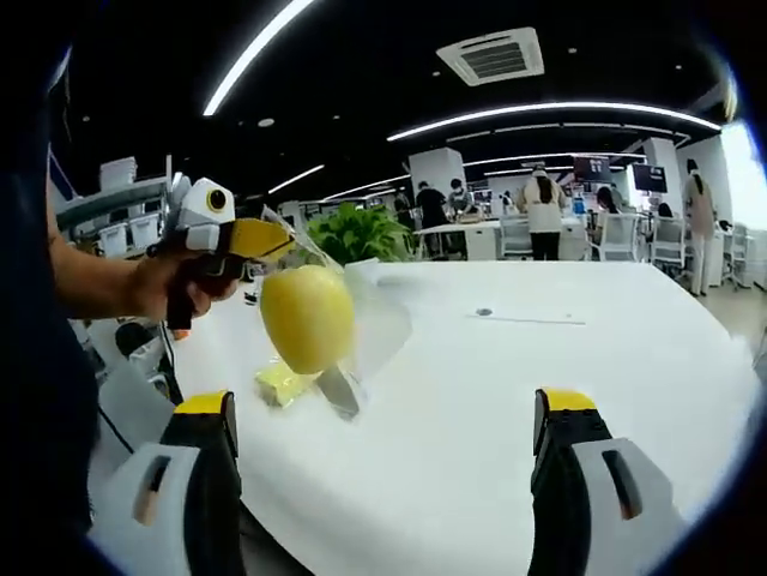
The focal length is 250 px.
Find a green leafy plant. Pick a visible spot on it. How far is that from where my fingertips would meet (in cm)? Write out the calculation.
Where the fingertips would meet: at (406, 386), depth ≈ 12.8 cm
Green leafy plant: at (360, 231), depth ≈ 78.7 cm
Forward = object depth − fingertip depth = 78.7 − 12.8 = 65.9 cm
Right of the fingertips ≈ -9.1 cm
Down from the fingertips ≈ -22.0 cm
Total distance = √(forward² + right² + down²) = √(65.9² + (-9.1)² + (-22.0)²) = 70.1 cm
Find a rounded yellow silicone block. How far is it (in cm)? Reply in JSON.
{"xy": [307, 317], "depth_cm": 15.0}
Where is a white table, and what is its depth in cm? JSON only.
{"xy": [503, 408], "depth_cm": 27.8}
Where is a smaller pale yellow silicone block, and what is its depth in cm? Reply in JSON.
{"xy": [283, 382], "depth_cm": 35.7}
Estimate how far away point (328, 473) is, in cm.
22.4
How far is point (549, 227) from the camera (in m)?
2.159
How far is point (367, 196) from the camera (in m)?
5.393
